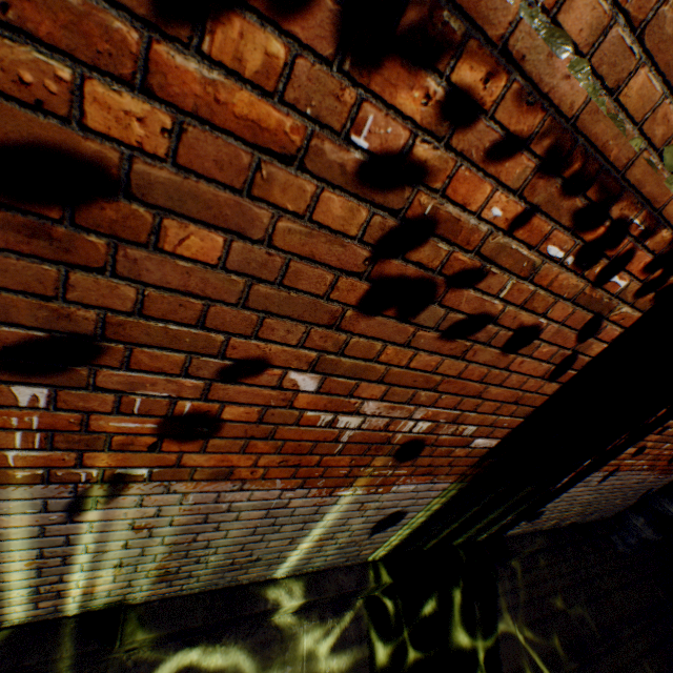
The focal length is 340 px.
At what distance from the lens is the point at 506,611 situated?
3.61m

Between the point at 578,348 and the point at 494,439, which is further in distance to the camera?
the point at 494,439

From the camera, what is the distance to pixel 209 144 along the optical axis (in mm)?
687

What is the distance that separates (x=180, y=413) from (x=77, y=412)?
0.29 metres

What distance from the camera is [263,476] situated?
156 cm

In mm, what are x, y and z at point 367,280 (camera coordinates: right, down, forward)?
(94, -170, 1020)

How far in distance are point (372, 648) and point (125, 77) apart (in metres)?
3.73

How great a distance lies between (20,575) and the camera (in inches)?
58.9

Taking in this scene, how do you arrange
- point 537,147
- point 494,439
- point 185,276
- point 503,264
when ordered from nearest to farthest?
point 185,276
point 537,147
point 503,264
point 494,439

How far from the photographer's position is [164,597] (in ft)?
6.86

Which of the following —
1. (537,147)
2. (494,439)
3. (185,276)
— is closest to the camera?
(185,276)

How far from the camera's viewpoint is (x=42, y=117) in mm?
590

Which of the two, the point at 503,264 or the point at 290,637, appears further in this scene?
the point at 290,637

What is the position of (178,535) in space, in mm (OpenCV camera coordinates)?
(-791, 996, 1682)

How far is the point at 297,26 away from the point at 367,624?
366cm

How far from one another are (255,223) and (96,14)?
41 centimetres

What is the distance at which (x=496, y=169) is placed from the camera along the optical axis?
2.99ft

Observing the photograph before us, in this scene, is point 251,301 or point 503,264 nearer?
point 251,301

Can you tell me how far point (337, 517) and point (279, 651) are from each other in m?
1.18

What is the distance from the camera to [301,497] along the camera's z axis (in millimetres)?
1811

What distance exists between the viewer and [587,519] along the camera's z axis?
4926 millimetres

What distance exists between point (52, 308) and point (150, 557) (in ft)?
5.13

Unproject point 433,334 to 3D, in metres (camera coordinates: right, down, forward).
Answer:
(0.37, -0.01, 1.27)
